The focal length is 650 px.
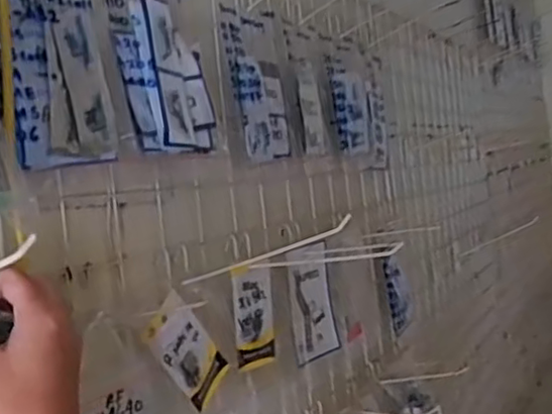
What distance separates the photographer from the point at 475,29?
1490 millimetres

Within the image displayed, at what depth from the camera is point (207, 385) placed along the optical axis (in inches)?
24.50

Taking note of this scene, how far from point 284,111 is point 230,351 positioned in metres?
0.279

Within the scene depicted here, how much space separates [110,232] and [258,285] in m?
0.196

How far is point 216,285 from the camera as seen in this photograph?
64.4cm

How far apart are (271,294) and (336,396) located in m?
0.213

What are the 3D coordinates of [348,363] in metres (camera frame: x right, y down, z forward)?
(0.097, 0.209, 0.867)

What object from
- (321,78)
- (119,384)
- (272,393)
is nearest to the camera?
(119,384)

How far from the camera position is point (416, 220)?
3.845 ft

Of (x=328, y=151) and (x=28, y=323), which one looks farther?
(x=328, y=151)

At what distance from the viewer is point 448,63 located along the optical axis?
138.9 centimetres

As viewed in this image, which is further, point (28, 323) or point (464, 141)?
point (464, 141)

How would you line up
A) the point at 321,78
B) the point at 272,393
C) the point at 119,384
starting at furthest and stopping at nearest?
the point at 321,78 → the point at 272,393 → the point at 119,384

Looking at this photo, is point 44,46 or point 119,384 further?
point 119,384

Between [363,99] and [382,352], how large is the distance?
0.383 m

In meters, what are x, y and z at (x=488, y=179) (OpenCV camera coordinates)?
(0.535, -0.070, 1.632)

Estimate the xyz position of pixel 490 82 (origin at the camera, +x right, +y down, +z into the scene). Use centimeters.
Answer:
(55.6, -32.2, 167.9)

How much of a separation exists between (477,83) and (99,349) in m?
1.299

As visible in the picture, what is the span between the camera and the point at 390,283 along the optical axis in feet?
3.267

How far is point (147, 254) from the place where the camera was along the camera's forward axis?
1.927ft

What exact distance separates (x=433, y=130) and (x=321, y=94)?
1.663 ft

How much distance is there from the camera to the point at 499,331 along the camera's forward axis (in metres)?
1.738

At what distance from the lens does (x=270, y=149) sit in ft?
2.368
